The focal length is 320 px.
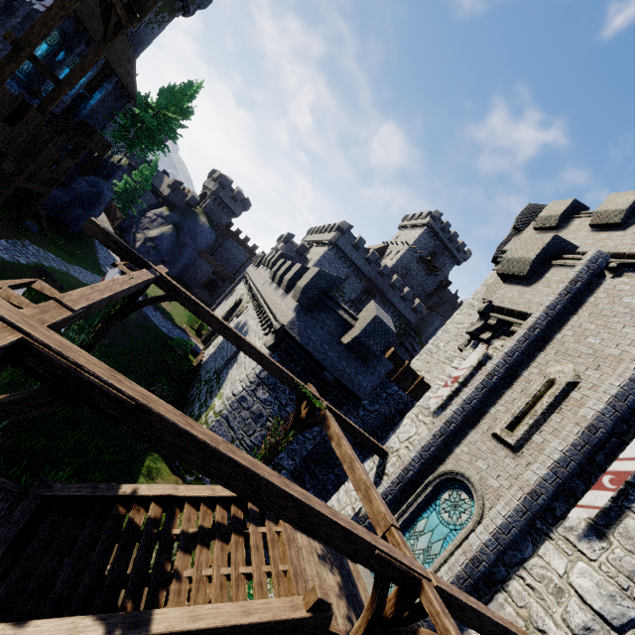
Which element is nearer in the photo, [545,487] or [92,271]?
[545,487]

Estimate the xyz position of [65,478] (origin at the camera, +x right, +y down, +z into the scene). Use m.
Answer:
(-8.52, 5.46, 10.76)

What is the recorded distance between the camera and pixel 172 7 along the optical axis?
3225 cm

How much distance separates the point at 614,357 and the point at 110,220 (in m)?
50.3

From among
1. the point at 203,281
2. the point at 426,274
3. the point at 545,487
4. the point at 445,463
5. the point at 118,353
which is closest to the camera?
the point at 545,487

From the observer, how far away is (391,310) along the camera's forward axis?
2079 inches

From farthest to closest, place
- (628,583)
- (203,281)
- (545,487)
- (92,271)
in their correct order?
(203,281), (92,271), (545,487), (628,583)

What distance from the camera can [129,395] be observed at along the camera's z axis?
3.06m

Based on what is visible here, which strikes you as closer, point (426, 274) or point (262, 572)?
point (262, 572)

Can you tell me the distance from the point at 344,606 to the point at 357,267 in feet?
146

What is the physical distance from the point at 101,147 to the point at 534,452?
1418 inches

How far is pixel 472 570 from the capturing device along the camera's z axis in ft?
22.8

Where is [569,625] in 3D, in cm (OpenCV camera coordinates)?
(459, 562, 579)

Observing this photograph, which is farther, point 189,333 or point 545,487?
point 189,333

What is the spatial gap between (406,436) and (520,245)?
8299mm

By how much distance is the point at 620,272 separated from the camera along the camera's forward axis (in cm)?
1325

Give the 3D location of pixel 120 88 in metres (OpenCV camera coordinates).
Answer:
(-18.39, -21.35, 29.64)

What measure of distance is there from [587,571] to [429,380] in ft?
36.4

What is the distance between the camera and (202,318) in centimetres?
864

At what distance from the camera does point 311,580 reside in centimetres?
724

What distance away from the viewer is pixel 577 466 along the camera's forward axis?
6996 mm

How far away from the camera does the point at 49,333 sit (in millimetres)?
2914

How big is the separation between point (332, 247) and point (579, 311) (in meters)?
39.9
